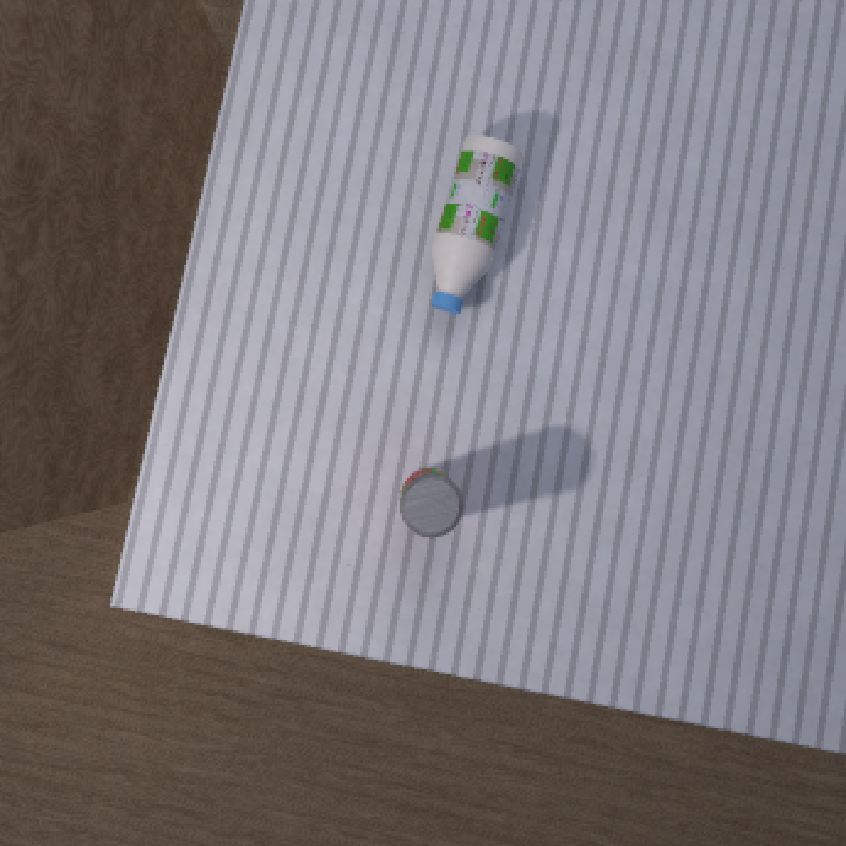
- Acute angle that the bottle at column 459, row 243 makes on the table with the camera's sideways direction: 73°
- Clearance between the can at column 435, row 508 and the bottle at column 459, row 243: 149 mm
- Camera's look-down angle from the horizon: 89°
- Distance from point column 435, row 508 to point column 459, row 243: 250 mm
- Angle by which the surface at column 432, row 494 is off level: 1°
